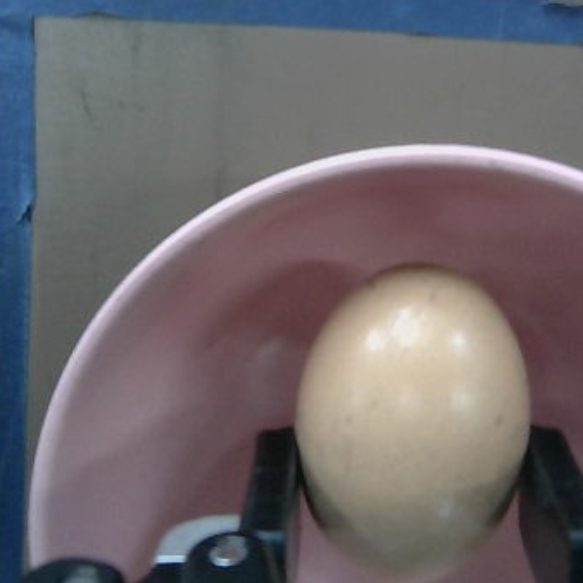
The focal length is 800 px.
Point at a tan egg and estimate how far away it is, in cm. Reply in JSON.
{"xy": [414, 421], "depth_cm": 13.5}
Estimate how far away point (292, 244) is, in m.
0.163
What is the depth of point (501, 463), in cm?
13.7
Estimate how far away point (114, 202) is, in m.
0.186
